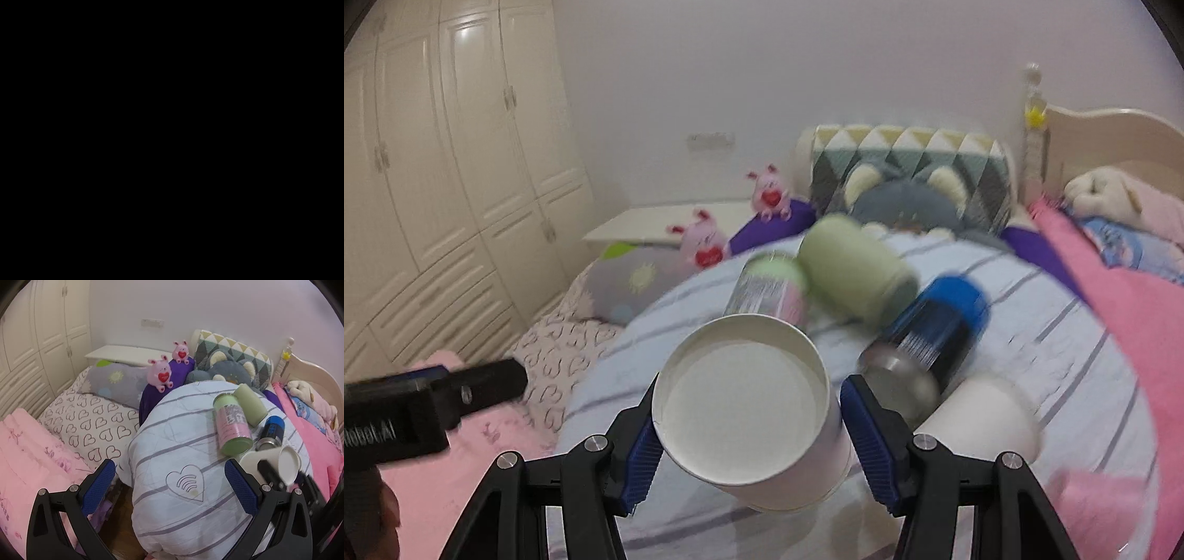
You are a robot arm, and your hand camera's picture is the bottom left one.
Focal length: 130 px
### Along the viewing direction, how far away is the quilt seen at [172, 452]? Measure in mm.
225 mm

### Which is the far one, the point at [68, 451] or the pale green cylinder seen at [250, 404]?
The point at [68, 451]

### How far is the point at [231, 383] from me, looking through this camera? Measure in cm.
43.6 cm

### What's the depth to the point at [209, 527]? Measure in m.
0.143 m

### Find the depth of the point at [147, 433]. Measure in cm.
25.3 cm

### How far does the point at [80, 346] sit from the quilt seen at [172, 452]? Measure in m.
1.749 m

